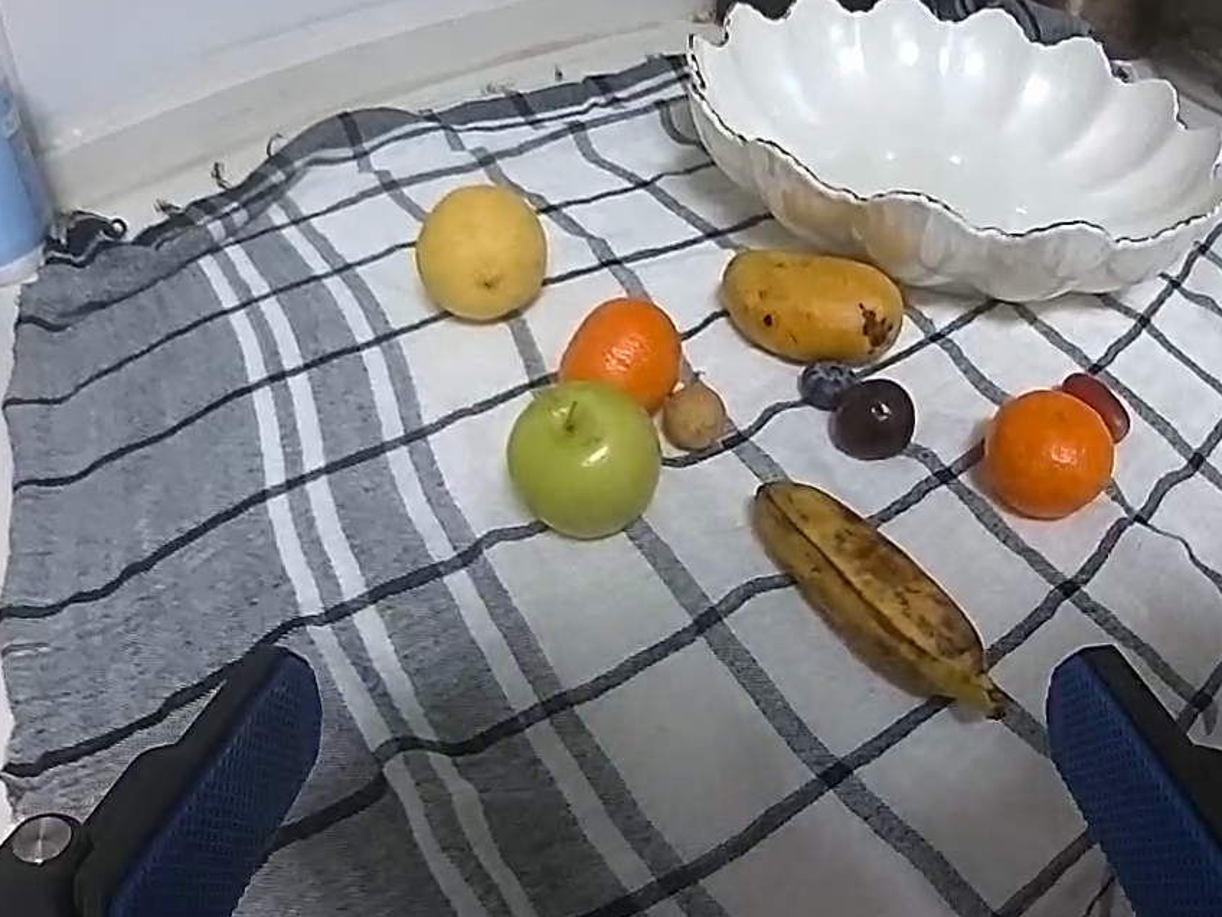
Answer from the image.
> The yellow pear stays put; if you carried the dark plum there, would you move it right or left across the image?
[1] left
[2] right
1
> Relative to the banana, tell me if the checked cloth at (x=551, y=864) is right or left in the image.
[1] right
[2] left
2
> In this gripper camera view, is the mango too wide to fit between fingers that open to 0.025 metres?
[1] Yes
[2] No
1
